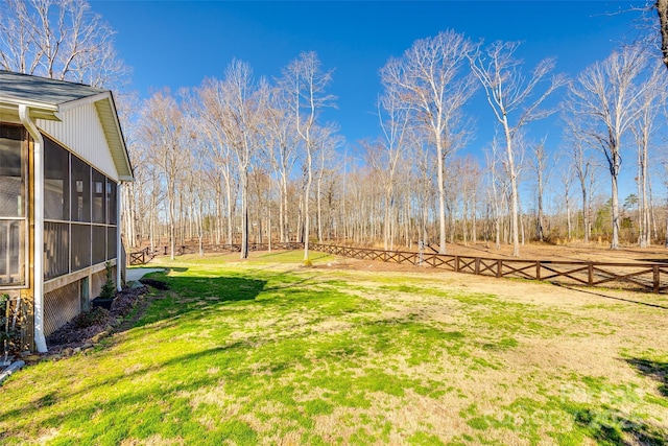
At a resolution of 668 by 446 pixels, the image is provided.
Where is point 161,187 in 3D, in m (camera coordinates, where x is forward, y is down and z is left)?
(33.00, -4.13, 20.10)

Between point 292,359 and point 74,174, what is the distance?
235 inches

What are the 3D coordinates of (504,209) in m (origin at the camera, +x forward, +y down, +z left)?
(35.38, -1.69, -21.29)

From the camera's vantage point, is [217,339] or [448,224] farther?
[448,224]

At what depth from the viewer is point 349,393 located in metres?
3.52

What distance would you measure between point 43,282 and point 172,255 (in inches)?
748

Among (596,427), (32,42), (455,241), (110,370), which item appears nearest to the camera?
(596,427)

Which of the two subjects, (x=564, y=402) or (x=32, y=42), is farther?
(x=32, y=42)

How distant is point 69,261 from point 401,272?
13.2m

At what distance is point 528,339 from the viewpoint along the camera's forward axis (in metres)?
5.39

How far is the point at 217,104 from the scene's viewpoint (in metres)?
22.4

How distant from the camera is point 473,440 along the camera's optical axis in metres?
2.79

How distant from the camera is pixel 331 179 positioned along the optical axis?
38.6 meters

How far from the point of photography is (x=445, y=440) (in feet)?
9.12

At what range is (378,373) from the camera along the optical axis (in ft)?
13.3

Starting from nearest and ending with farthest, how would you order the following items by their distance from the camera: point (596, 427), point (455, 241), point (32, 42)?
point (596, 427) → point (32, 42) → point (455, 241)

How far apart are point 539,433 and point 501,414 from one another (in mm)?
364

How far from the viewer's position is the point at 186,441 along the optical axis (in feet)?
8.75

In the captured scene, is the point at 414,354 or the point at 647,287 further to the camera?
the point at 647,287

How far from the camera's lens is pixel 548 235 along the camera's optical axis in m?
38.2

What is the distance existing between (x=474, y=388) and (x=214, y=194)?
4084 cm

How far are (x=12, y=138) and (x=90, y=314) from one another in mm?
3473

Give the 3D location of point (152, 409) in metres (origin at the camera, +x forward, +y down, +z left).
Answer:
(3.11, 2.05, 1.98)
